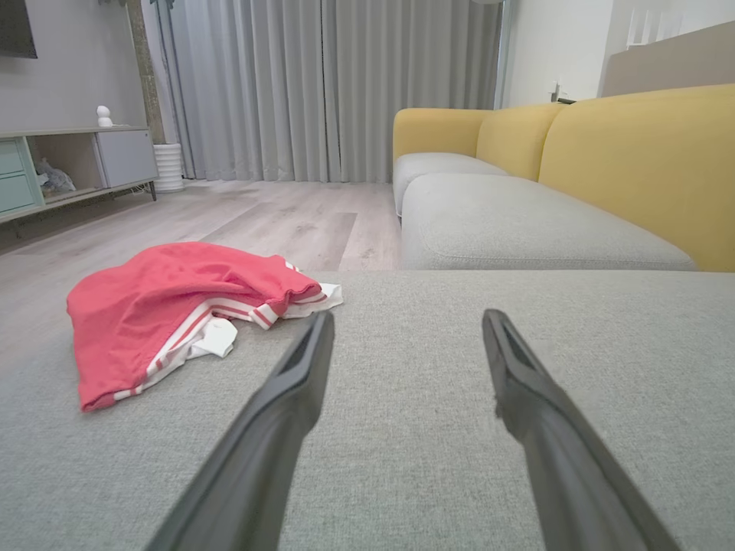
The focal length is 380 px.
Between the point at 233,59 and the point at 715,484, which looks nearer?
the point at 715,484

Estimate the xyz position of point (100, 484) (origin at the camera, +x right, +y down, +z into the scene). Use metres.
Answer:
(-0.145, 0.113, 0.206)

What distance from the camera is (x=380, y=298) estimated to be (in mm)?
390

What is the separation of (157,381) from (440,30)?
3.891 meters

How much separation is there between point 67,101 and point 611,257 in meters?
3.152

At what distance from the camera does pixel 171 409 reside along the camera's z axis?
0.253 m

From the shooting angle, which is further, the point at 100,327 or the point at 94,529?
the point at 100,327

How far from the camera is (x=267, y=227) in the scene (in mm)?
2157

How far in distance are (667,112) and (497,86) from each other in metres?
2.946

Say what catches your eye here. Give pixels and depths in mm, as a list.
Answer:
- low TV cabinet (8, 177): 1751 mm
- red garment (161, 313): 318 mm

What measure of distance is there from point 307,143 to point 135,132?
1.511 meters

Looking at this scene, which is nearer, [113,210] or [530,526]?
[530,526]

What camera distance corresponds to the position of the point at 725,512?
6.41 inches

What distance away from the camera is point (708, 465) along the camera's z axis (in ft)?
0.608

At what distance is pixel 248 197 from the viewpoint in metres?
3.030

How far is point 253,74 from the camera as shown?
3544mm

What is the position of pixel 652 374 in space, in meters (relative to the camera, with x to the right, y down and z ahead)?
(0.214, 0.074, 0.254)

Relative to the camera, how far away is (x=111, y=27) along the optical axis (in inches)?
111.84
